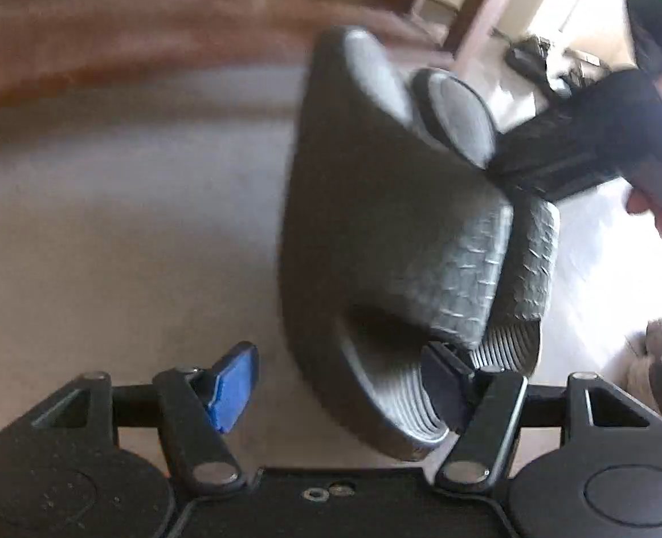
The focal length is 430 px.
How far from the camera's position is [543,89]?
0.794m

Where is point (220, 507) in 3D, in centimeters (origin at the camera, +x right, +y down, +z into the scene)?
(-1.7, 3.7, 5.7)

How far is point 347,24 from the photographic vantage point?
0.384 meters

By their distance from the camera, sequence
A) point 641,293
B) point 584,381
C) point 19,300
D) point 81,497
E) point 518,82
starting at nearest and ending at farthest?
point 81,497, point 584,381, point 19,300, point 641,293, point 518,82

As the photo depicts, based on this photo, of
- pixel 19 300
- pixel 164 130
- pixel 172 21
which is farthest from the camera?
pixel 164 130

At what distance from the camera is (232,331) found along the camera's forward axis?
0.854 ft

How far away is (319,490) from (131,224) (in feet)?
0.894

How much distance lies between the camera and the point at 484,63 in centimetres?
77.2

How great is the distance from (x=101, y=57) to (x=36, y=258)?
0.471ft

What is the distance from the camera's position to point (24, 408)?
18.5cm

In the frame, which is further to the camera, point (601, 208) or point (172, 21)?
point (601, 208)

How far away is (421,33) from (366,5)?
0.079 metres

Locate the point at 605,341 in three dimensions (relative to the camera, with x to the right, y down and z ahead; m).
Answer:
(0.283, 0.078, 0.369)

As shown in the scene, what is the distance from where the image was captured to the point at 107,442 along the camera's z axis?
6.7cm

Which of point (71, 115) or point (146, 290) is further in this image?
point (71, 115)

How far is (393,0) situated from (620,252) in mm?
469

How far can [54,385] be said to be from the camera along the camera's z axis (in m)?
0.200

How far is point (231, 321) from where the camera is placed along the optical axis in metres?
0.264

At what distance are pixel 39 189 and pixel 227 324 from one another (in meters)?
0.192

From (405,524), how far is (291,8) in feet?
1.441

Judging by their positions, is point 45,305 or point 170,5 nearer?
point 45,305

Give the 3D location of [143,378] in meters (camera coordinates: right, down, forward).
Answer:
(-0.108, 0.064, 0.223)

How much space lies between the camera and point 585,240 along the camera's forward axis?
1.539 ft
